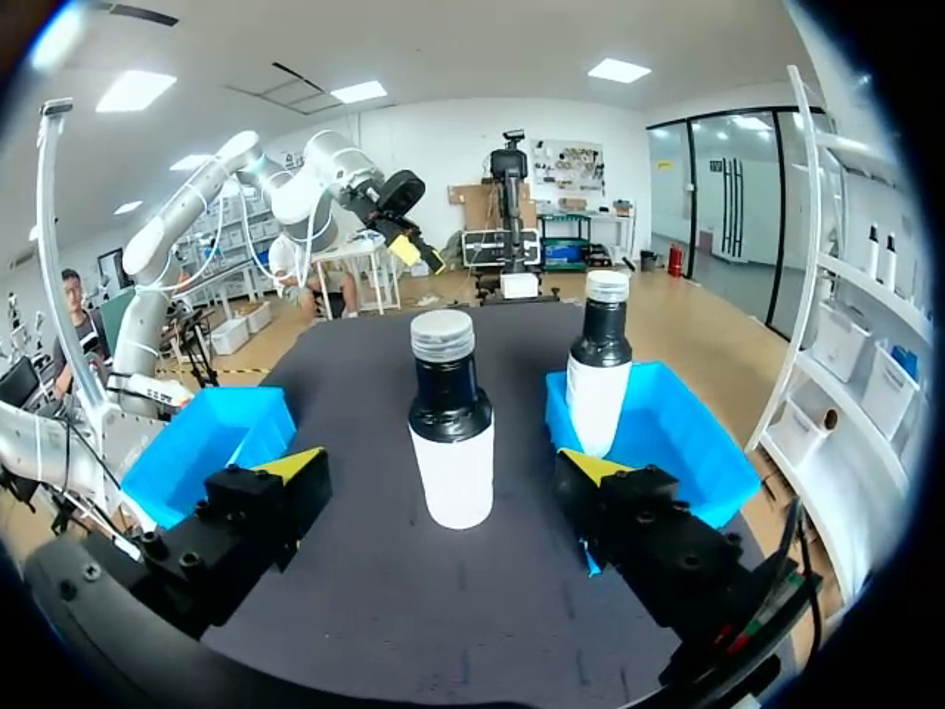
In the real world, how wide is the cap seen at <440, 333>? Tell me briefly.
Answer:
I'd put it at 1.5 inches.
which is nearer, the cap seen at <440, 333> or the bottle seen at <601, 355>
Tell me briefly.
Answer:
It's the cap.
